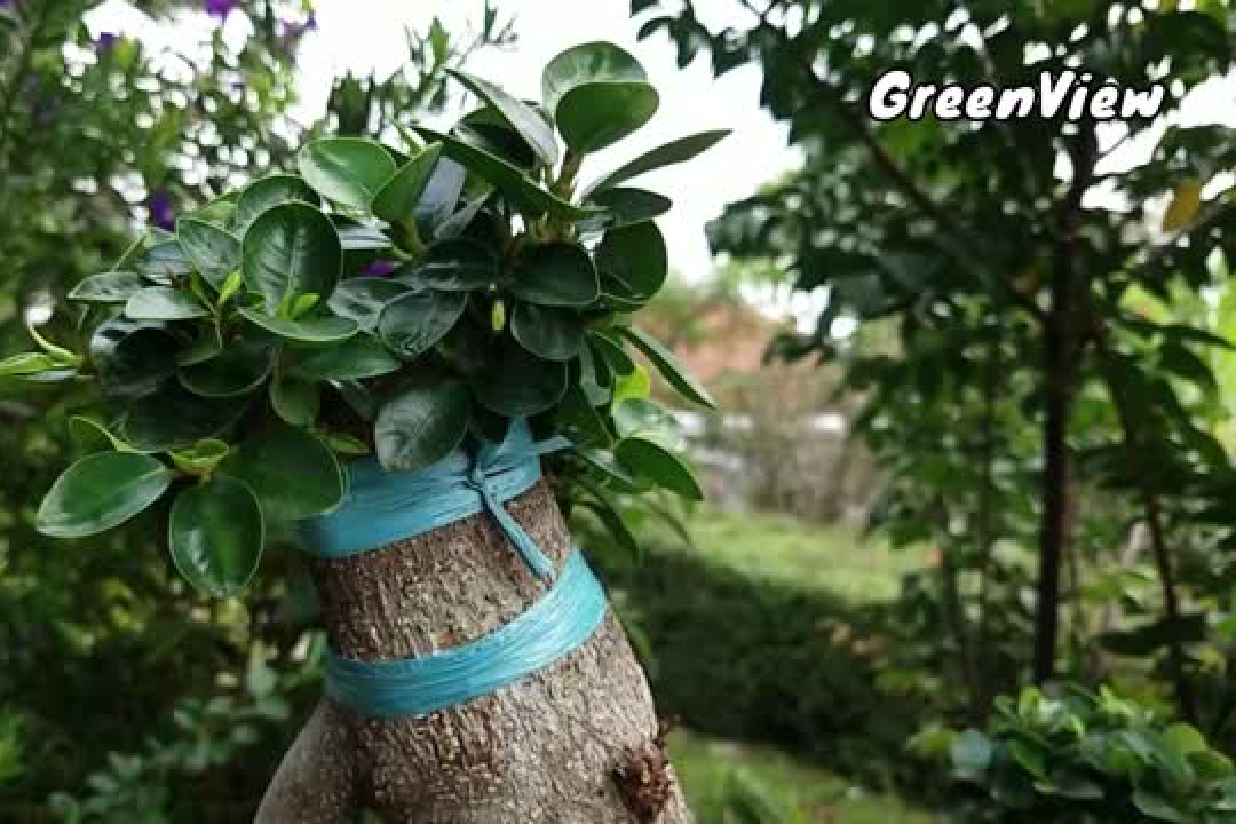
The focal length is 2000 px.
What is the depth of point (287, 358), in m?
0.803
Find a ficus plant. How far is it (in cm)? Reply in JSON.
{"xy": [376, 326], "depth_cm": 81.5}
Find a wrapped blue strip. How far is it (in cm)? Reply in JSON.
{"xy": [477, 655], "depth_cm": 84.5}
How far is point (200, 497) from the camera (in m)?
0.783
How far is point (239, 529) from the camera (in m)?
0.776
